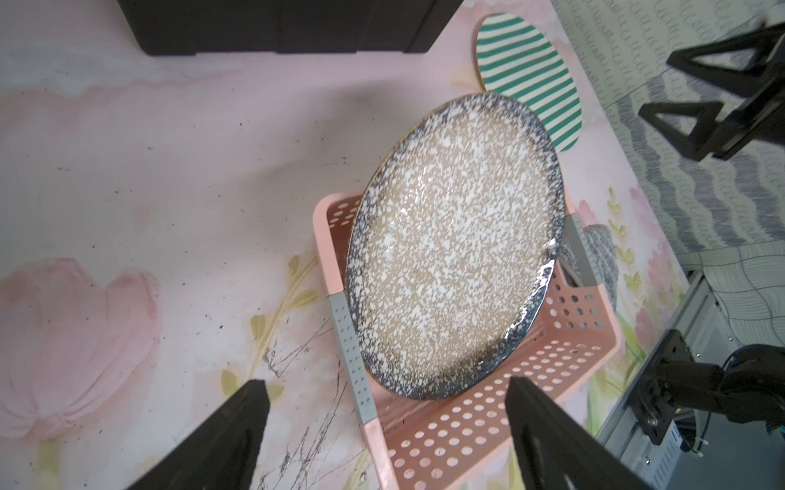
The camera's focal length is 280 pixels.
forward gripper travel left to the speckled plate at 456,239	16.6 cm.
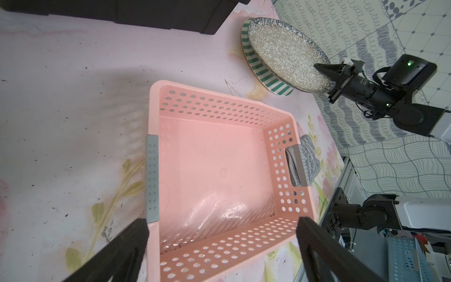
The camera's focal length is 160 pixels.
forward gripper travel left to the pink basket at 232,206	14.3 cm.
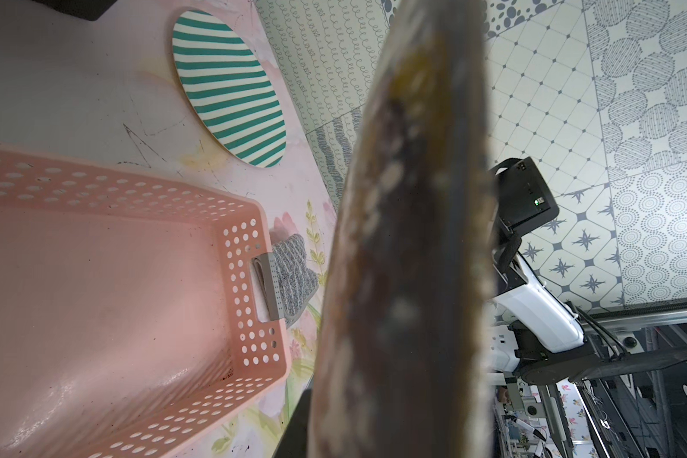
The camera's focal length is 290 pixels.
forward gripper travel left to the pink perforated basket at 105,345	13.2 cm.
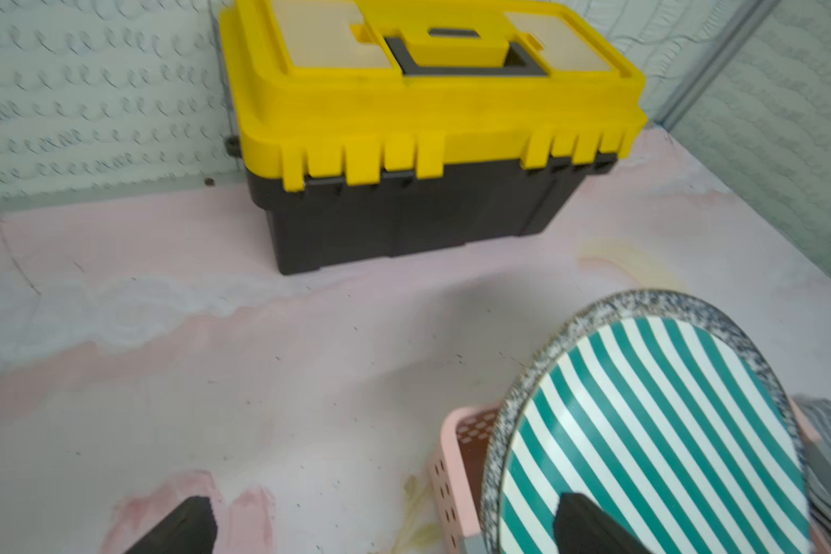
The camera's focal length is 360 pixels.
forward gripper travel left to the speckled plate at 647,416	13.4 cm.
